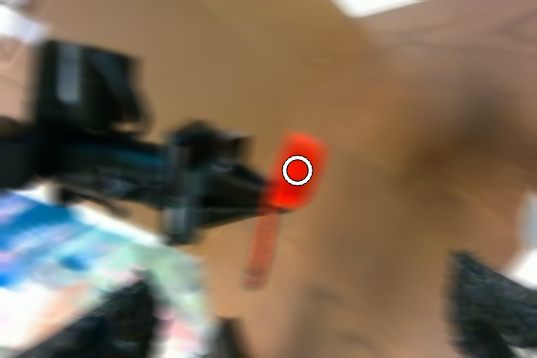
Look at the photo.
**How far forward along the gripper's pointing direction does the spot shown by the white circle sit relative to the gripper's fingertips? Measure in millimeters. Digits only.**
158

